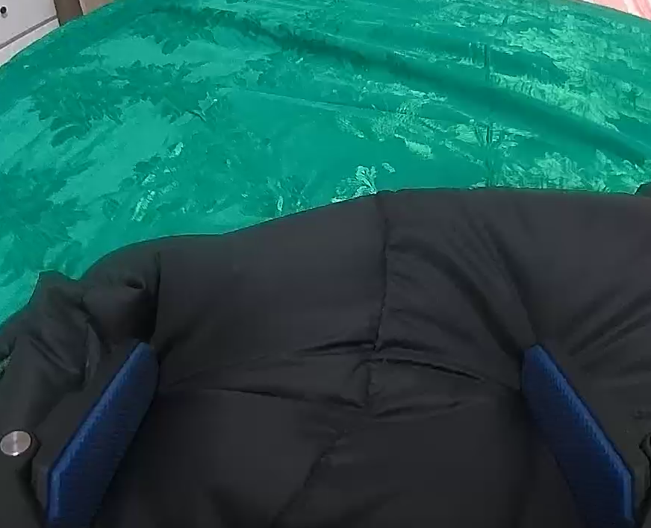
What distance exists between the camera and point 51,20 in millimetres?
1571

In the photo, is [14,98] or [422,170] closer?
[422,170]

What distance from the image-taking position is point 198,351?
0.480 ft

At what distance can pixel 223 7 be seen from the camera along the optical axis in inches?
26.33

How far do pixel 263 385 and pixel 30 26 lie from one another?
213.1cm

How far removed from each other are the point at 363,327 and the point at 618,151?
309mm

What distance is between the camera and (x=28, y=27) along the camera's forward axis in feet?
4.925

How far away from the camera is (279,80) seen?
1.449 feet

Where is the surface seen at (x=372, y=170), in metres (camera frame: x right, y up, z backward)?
(0.034, 0.066, -0.323)

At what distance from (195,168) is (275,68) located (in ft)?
0.628

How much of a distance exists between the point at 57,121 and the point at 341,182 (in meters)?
0.332

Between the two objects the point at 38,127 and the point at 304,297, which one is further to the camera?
the point at 38,127

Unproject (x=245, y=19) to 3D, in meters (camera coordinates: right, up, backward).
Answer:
(-0.116, 0.348, -0.589)

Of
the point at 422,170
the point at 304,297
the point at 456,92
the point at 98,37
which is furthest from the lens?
the point at 98,37

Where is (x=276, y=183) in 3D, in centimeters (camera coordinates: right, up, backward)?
(-3.4, 5.7, -32.1)

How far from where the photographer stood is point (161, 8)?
71.8 cm

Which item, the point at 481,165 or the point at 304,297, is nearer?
the point at 304,297

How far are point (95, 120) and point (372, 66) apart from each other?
0.298m

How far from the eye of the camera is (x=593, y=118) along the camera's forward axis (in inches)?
14.23

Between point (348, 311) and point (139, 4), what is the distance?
2.995 feet

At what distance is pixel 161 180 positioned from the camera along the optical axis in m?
0.335

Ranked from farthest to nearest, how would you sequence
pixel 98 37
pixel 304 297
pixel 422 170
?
pixel 98 37 → pixel 422 170 → pixel 304 297

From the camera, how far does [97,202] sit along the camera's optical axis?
1.051ft
